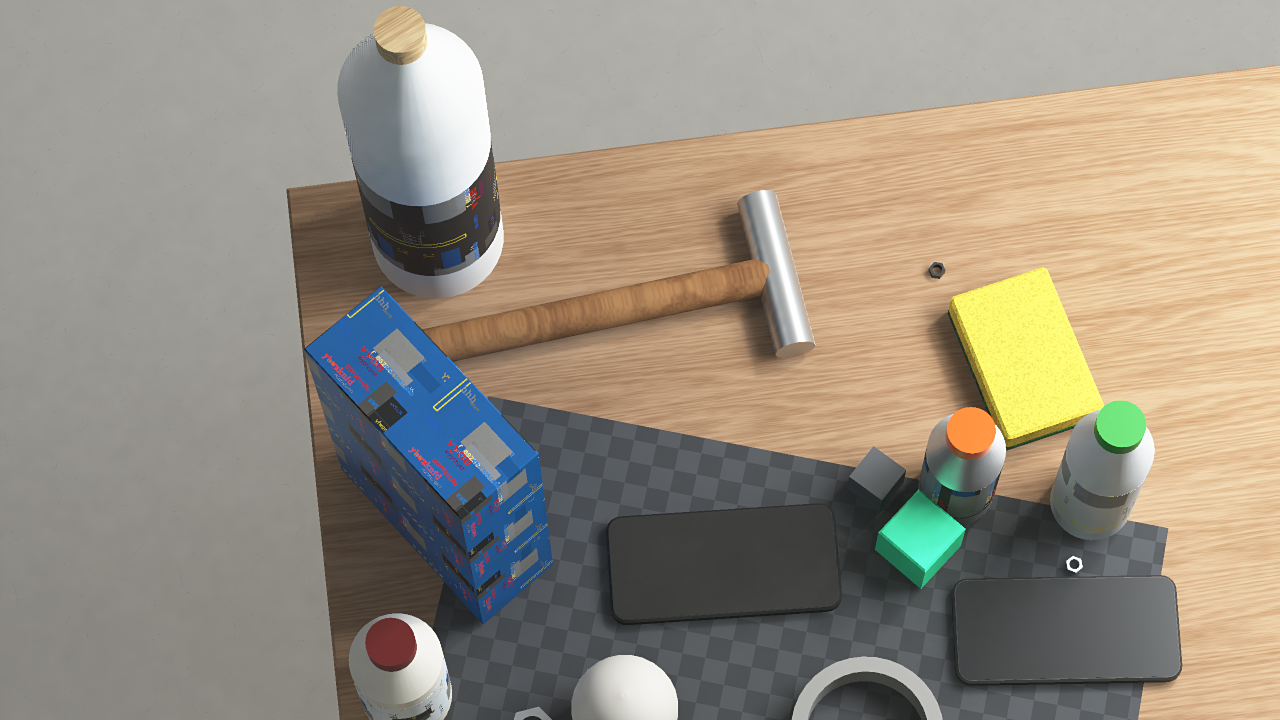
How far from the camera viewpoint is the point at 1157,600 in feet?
6.626

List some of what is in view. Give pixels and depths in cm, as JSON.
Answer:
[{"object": "sponge", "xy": [1024, 357], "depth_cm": 206.1}, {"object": "bottle", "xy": [963, 464], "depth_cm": 195.9}]

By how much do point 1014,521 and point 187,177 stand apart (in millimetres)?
1343

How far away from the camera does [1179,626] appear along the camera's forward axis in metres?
2.023

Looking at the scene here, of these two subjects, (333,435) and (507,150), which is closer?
(333,435)

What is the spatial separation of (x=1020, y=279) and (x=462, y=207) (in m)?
0.375

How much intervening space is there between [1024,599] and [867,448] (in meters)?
0.143

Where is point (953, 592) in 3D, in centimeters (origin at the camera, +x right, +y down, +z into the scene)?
(20.0, 14.8, 202.4)

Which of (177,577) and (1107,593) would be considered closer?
(1107,593)

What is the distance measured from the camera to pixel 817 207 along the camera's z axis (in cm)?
212.7

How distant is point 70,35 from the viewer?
3219 millimetres

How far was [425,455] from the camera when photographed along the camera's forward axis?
1832 millimetres

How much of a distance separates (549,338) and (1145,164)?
42.0 cm

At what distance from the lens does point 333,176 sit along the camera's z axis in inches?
124.43

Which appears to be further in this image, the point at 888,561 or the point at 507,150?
the point at 507,150

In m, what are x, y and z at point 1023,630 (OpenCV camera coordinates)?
(0.243, 0.172, 2.014)

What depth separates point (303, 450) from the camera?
3.060m

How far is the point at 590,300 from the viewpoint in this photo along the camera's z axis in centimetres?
207.9
